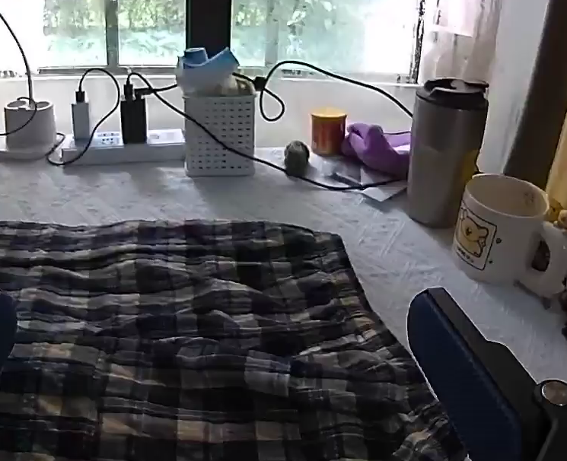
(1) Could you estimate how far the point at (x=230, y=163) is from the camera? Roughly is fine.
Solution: 64 cm.
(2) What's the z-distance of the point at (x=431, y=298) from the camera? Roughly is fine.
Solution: 11 cm.
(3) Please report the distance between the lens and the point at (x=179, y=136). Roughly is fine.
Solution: 71 cm.
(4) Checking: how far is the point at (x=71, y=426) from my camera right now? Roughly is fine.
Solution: 25 cm.
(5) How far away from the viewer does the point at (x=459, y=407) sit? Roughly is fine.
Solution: 9 cm.
